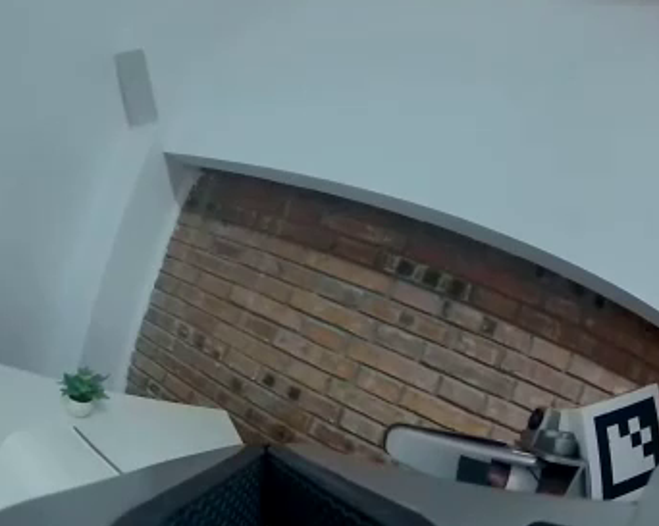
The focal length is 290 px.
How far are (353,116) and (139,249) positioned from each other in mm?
735

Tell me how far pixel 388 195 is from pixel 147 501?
25.23 inches

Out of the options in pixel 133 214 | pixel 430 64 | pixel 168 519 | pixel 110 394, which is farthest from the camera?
pixel 133 214

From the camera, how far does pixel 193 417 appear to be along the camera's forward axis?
630 mm

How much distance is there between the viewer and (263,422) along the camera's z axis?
0.72m

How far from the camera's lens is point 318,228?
2.646 feet

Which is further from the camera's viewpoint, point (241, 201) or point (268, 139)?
point (241, 201)

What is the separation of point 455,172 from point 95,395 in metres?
0.88

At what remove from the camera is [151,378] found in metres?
0.80

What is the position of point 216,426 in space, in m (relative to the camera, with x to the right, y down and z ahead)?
(-0.281, 0.425, 0.636)

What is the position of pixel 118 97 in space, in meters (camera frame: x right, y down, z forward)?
(-0.625, -0.545, 0.703)

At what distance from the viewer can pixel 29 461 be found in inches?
9.23

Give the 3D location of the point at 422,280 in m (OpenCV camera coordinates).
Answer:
(0.234, 0.041, 0.727)

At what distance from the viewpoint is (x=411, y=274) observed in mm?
735

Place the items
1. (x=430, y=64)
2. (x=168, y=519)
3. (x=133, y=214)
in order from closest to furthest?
(x=168, y=519)
(x=430, y=64)
(x=133, y=214)

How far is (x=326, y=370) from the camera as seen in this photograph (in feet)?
2.36

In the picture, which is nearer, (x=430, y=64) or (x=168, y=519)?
(x=168, y=519)

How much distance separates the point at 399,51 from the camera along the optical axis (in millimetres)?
699

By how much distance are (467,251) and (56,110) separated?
3.754ft

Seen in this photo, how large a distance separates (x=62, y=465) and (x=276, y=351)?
561 mm

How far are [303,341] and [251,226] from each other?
0.38m

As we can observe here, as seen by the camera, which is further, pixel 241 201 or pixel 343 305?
pixel 241 201

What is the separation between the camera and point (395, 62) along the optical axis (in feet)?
2.27
